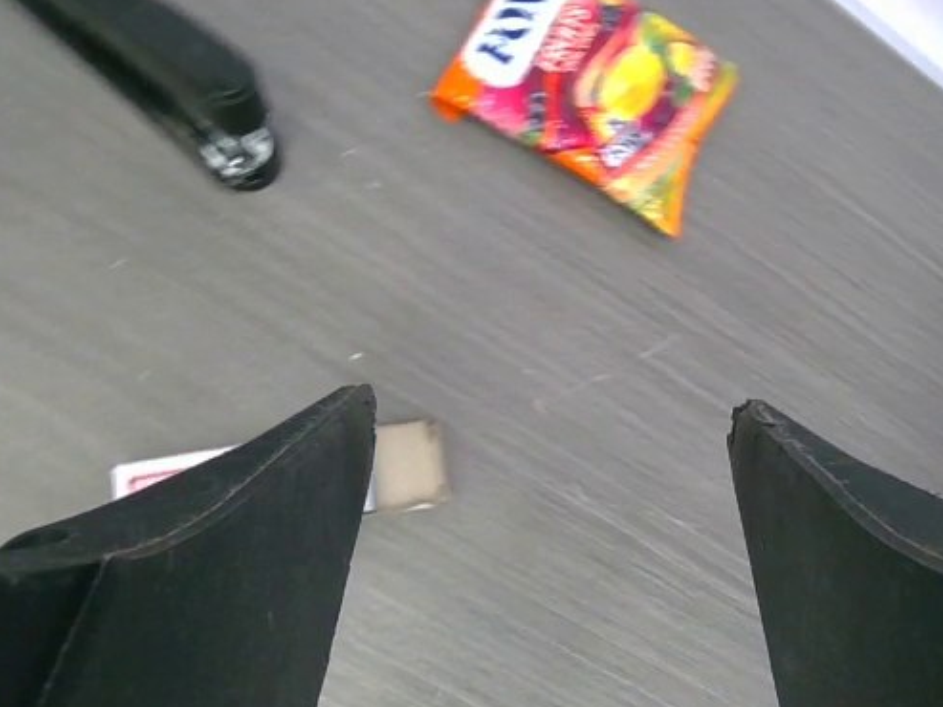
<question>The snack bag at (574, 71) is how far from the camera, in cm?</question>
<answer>around 41.7 centimetres</answer>
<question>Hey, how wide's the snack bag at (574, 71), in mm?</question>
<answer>around 144 millimetres</answer>
